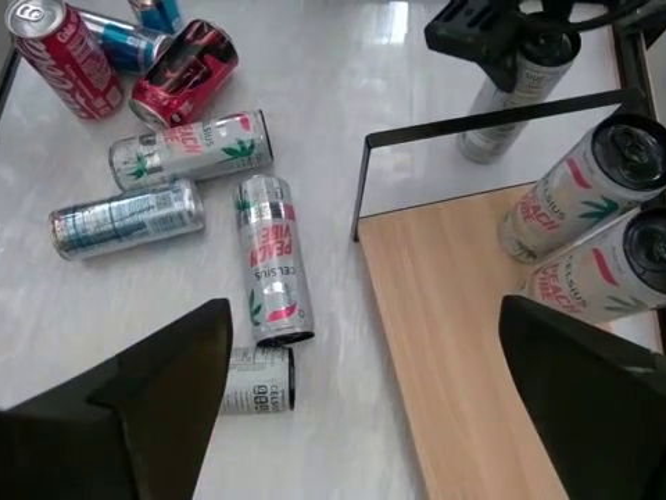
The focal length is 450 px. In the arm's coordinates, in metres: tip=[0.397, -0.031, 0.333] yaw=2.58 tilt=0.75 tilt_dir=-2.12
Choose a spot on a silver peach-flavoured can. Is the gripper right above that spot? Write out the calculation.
Silver peach-flavoured can: pixel (618, 168)
Going straight down, the gripper lands at: (337, 408)
Error right in the image ≈ 0.168 m
Error up in the image ≈ 0.128 m
Image right, in the arm's axes = (cos(yaw), sin(yaw)) = (cos(2.58), sin(2.58)) = (-0.846, 0.533)
Image up, in the arm's axes = (-sin(yaw), cos(yaw)) = (-0.533, -0.846)
Move = error right * image right + error up * image up = 0.168 * (-0.846, 0.533) + 0.128 * (-0.533, -0.846) = (-0.210, -0.019) m
New position = tip + move = (0.397, -0.031) + (-0.210, -0.019) = (0.187, -0.050) m
Distance to move = sqrt((-0.210)^2 + (-0.019)^2) = 0.211 m
Lined up (within 0.02 m)? 0.211 >= 0.02, so no
